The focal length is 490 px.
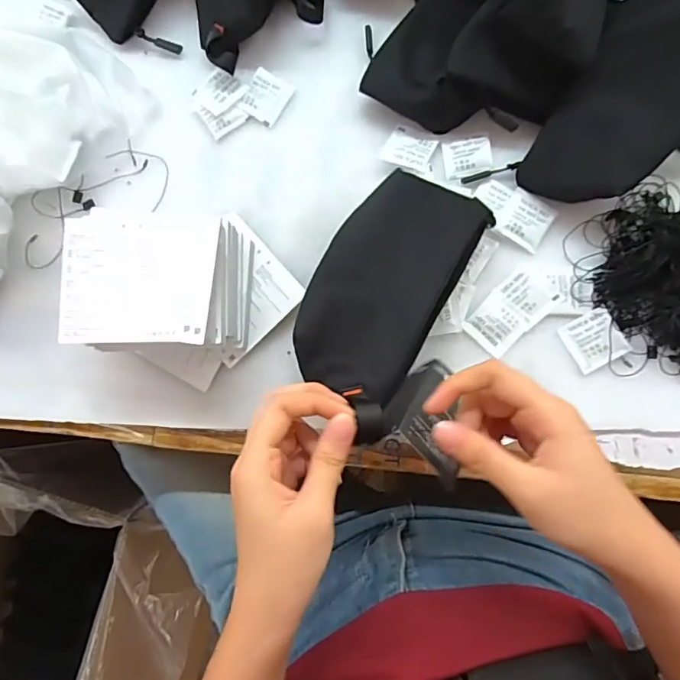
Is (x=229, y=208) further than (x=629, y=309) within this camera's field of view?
Yes

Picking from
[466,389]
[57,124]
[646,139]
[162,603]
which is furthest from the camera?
[162,603]

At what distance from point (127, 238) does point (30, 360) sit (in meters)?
0.175

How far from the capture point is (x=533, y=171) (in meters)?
0.393

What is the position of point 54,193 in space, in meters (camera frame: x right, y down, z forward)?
(-0.264, -0.136, 0.457)

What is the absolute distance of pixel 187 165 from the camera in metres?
0.441

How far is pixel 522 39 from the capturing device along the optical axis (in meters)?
0.356

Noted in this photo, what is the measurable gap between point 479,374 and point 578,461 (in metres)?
0.066

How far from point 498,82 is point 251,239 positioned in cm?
23.0

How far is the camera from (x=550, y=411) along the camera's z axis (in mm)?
262

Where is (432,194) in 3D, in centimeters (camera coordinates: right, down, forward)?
(6.8, -10.8, 36.5)

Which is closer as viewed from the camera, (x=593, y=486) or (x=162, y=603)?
(x=593, y=486)

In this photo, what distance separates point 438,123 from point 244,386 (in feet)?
0.892

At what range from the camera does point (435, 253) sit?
34.5cm

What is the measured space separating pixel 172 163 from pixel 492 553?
0.425m

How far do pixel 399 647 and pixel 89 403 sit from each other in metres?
0.315

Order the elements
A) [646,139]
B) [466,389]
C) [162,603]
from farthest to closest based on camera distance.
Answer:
1. [162,603]
2. [646,139]
3. [466,389]

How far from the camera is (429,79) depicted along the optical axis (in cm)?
40.1

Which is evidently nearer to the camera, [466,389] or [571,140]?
[466,389]

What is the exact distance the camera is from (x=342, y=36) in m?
0.438

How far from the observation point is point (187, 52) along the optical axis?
455 millimetres

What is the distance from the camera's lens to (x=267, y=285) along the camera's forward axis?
0.409 metres

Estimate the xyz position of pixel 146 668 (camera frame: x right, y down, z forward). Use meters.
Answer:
(-0.240, 0.406, 0.610)
